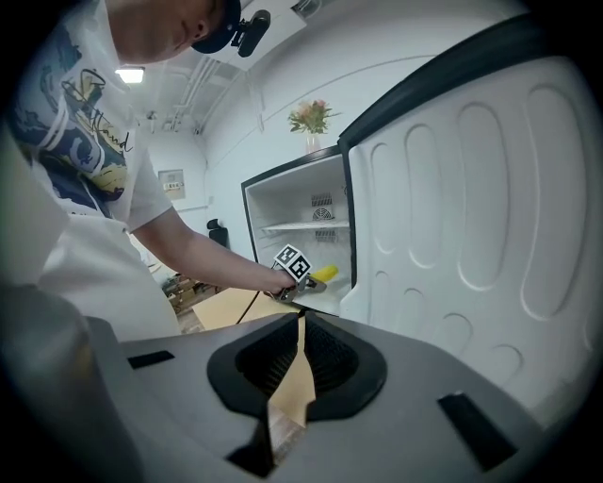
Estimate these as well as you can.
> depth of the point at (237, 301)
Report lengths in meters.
0.59 meters
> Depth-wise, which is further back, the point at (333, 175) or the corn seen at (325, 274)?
the corn seen at (325, 274)
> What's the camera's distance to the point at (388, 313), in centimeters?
19 centimeters
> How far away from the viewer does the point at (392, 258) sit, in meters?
0.17 meters
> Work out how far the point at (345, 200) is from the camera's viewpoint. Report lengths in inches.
19 inches
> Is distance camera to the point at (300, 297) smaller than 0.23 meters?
no
